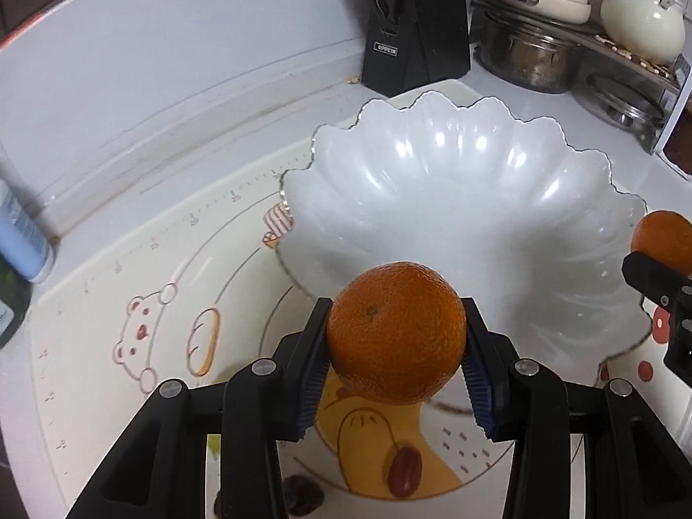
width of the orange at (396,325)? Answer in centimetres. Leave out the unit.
4.2
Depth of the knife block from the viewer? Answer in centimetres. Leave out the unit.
39.5
